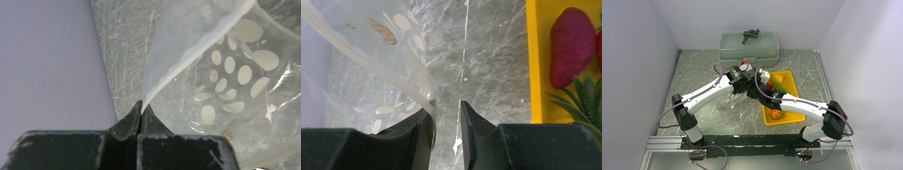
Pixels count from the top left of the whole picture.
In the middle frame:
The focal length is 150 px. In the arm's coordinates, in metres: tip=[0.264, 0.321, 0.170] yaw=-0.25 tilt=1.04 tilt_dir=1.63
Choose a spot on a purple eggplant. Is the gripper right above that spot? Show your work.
Purple eggplant: pixel (571, 46)
Spot straight below the gripper: (490, 101)
Error right in the picture ~ 0.120 m
Error up in the picture ~ 0.073 m
Picture right, in the arm's axes = (cos(yaw), sin(yaw)) = (cos(-0.25), sin(-0.25)) = (0.969, -0.247)
Picture up, in the arm's axes = (-sin(yaw), cos(yaw)) = (0.247, 0.969)
Move = error right * picture right + error up * picture up = 0.120 * (0.969, -0.247) + 0.073 * (0.247, 0.969) = (0.134, 0.041) m
Target = tip + move = (0.264, 0.321) + (0.134, 0.041) = (0.398, 0.362) m
Distance to move = sqrt(0.134**2 + 0.041**2) = 0.140 m
Lined up (within 0.02 m)? 0.140 >= 0.02, so no
